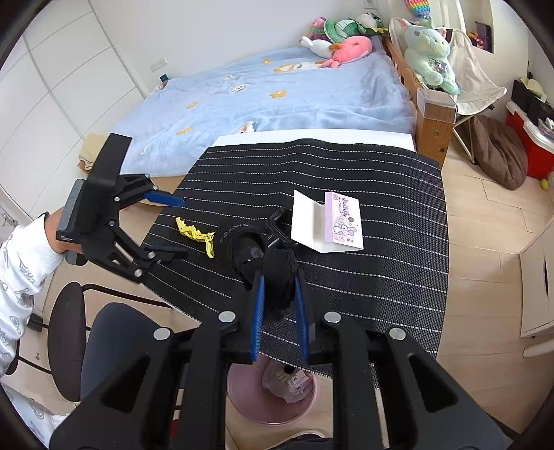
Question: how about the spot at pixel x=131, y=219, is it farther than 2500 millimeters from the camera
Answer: no

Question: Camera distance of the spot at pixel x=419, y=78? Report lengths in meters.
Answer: 0.603 meters

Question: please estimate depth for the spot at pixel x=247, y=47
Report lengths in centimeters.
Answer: 114.5 centimeters

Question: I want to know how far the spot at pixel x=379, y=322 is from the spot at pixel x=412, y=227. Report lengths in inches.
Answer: 4.2 inches

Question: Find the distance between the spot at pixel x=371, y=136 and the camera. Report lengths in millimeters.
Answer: 296 millimeters

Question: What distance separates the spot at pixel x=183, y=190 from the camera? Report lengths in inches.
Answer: 14.1 inches

